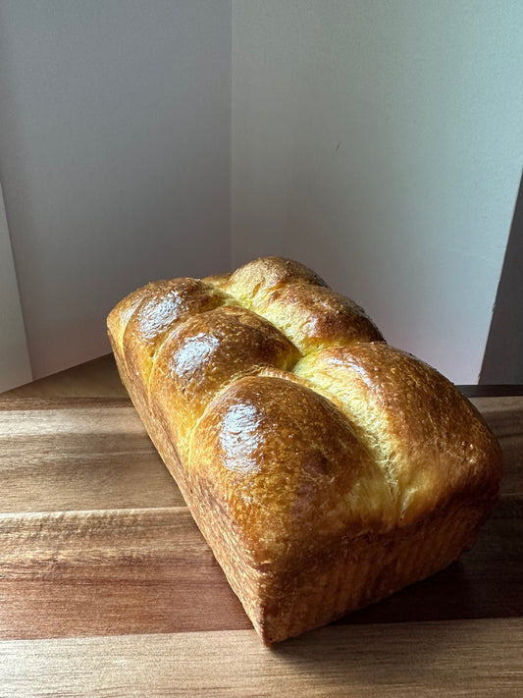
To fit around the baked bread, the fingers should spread 12.4 cm.
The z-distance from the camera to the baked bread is 41.3 cm.
